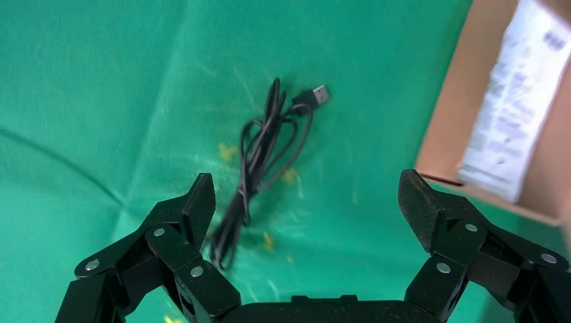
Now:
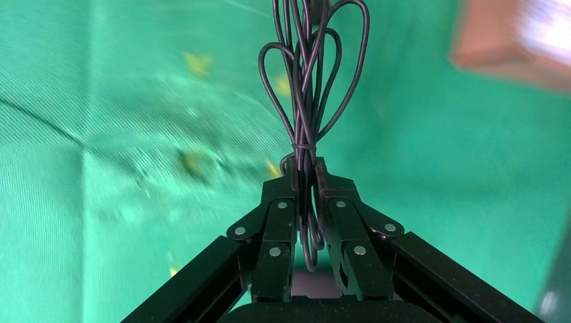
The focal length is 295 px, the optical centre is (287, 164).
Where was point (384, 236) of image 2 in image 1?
on the gripper
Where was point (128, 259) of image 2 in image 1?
hidden
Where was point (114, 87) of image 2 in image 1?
[158, 163]
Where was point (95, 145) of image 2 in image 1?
[133, 206]
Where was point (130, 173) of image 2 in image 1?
hidden
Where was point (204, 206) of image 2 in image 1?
hidden
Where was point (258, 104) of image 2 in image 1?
[267, 186]
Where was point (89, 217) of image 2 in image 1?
hidden
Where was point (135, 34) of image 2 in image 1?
[184, 125]
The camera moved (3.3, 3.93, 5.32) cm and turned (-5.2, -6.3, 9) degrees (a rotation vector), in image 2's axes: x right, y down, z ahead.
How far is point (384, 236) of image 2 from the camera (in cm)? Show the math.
Match in image 1: it moves with the camera, so can't triangulate
Depth by eye ≈ 9.8 cm
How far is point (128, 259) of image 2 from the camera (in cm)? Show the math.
Match in image 1: hidden, so can't triangulate
Depth by eye ≈ 20.6 cm
